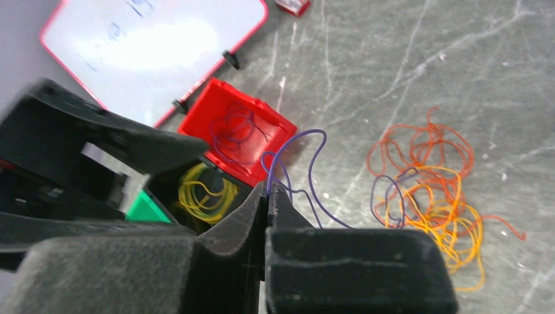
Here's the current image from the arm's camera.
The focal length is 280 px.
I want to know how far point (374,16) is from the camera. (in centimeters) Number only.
48.3
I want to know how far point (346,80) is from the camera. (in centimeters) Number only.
47.5
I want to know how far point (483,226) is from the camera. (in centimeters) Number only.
34.0
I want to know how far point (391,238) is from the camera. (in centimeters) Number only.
3.4
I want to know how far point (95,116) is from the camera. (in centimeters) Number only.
20.3
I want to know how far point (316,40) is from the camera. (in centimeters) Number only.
52.3
